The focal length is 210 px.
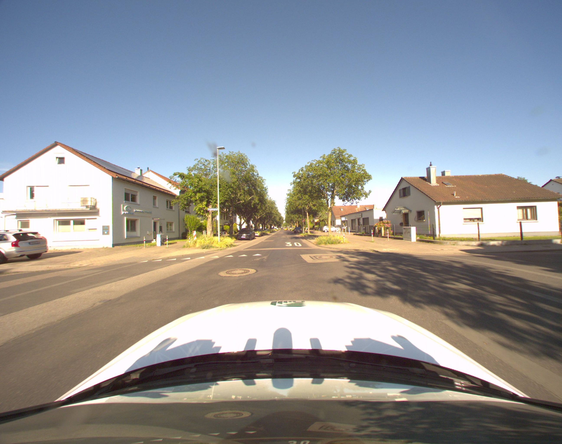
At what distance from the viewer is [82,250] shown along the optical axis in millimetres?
17064

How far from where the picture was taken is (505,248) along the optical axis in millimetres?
11064

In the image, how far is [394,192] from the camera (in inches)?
933

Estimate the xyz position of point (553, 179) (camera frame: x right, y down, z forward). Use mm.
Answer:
(38296, -5866, 30041)

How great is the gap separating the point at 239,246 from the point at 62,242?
14.7 meters

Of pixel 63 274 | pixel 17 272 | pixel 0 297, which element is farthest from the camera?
pixel 17 272

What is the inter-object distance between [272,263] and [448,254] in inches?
330

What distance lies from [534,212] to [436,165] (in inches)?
323

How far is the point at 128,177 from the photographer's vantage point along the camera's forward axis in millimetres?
20907

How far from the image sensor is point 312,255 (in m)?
10.7

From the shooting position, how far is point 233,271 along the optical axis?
23.3 feet

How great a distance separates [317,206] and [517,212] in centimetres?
2371

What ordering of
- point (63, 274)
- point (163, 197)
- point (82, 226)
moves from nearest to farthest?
point (63, 274), point (82, 226), point (163, 197)

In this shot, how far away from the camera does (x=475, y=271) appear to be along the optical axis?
20.3 ft

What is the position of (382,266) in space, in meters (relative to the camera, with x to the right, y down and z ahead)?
(3.43, 1.58, 7.40)

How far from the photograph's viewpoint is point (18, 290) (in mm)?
5960

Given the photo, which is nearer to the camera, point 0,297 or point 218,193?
point 0,297

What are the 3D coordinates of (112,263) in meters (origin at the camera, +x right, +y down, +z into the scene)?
(-9.06, 2.24, 11.03)

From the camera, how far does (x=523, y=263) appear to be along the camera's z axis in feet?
23.7

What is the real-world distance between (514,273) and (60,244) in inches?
1100

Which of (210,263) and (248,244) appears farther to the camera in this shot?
(248,244)

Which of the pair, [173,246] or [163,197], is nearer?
[173,246]

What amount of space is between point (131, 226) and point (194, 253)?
13205mm
